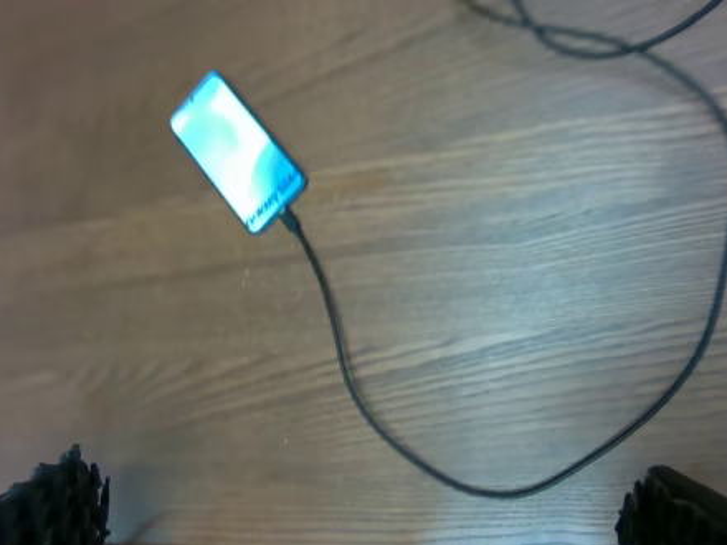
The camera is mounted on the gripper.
In reality, the phone is 7 centimeters wide.
The picture puts the phone at a depth of 51 centimeters.
